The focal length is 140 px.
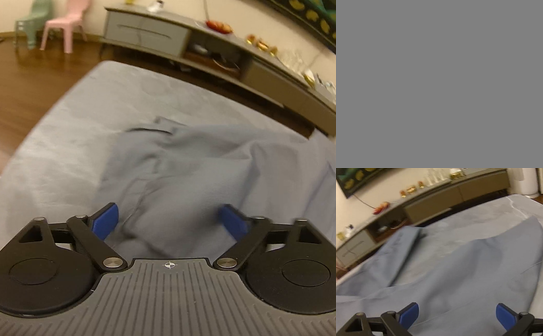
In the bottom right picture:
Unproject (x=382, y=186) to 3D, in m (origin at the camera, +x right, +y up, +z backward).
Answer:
(-0.737, 0.858, -1.577)

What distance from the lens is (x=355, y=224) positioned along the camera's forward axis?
1.75m

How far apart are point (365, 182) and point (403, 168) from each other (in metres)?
0.49

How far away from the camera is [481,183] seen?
1.39m

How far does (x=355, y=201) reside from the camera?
158.7 cm

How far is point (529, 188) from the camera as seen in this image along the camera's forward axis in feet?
4.65

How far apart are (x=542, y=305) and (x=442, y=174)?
5.537 ft

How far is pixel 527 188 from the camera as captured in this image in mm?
1417

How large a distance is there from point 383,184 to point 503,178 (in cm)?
144.1

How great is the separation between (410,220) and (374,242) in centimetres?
51.9

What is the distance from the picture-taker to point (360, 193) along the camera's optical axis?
155.0 cm

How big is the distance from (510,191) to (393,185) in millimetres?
1475

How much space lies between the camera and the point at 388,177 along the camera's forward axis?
1.54m

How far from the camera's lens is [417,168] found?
154.7 cm

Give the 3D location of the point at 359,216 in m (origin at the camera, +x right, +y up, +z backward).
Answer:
(-1.113, 0.523, -1.714)

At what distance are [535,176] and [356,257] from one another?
2511 mm

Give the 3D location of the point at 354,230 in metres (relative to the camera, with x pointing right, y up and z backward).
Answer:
(-1.158, 0.341, -1.673)

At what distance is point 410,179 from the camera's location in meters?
1.61

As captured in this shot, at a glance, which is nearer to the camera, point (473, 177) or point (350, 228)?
point (473, 177)
